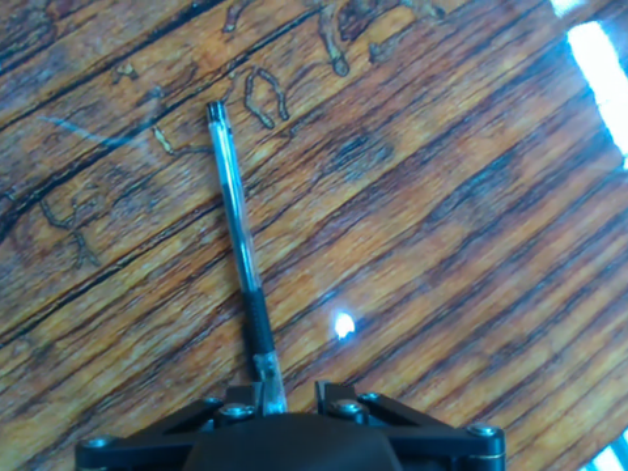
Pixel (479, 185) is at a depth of 0.285 m.
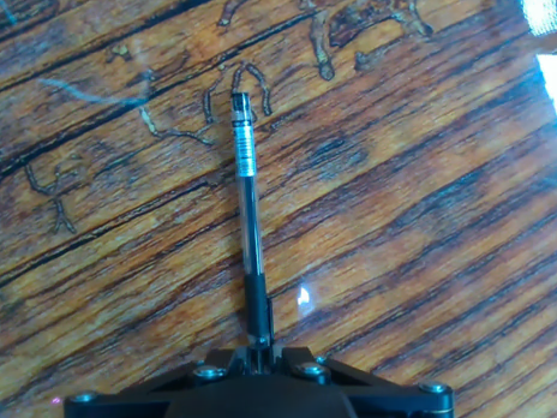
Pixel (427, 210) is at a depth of 0.273 m.
